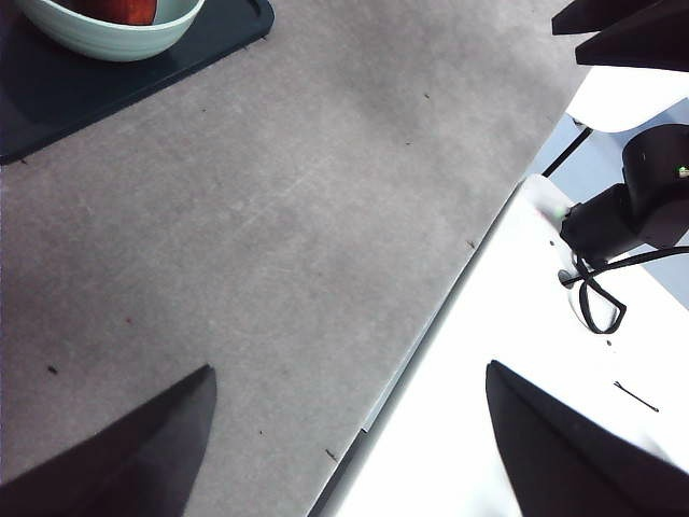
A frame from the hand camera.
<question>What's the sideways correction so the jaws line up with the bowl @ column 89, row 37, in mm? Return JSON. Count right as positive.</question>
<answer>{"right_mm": -150}</answer>
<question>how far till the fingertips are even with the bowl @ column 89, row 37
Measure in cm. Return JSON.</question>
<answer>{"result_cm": 20.0}</answer>
